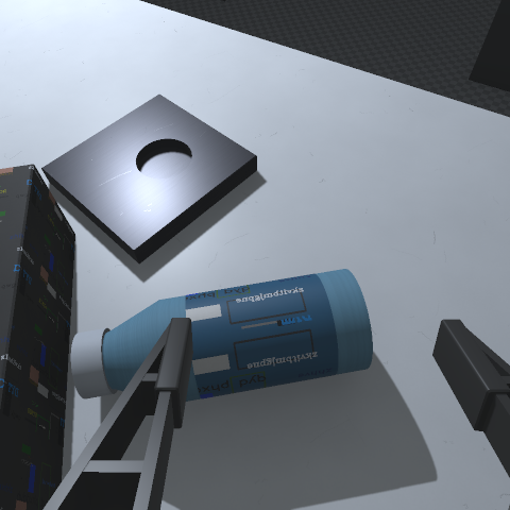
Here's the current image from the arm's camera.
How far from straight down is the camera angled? 34 deg.
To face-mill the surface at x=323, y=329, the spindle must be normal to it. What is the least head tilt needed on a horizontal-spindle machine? 60 deg.
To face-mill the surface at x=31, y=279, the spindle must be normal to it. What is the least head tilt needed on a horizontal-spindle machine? 0 deg.
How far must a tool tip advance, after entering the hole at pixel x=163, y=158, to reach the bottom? 0.007 m.
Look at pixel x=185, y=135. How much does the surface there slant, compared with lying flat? 1 deg.
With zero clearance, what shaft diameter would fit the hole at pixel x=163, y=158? 0.037 m.
